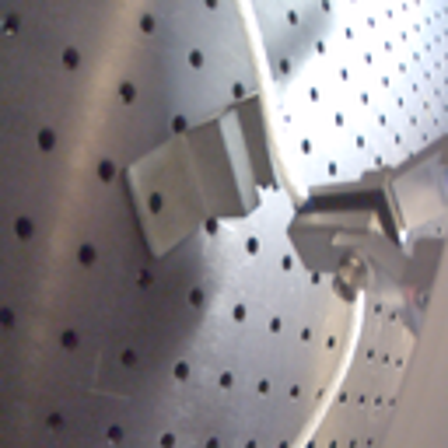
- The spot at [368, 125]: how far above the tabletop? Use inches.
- ~0.0 inches
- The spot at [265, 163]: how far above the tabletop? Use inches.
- ~1.0 inches
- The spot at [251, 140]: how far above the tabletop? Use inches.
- ~0.8 inches
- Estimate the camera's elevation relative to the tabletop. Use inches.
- ~5.3 inches
